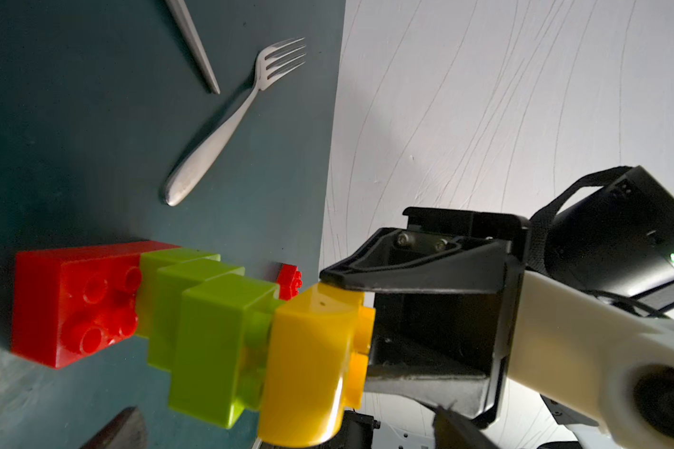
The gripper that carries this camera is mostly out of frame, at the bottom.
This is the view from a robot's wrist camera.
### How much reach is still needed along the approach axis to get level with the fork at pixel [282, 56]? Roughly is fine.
Approximately 26 centimetres.

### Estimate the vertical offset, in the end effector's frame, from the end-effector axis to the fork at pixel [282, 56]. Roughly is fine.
The up/down offset of the fork at pixel [282, 56] from the tool axis, in the gripper's own frame, is 10 centimetres up.

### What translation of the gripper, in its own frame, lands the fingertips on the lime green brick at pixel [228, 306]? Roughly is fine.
2 centimetres to the left, 4 centimetres up and 1 centimetre forward.

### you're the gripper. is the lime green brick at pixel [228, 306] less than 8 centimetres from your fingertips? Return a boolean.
True

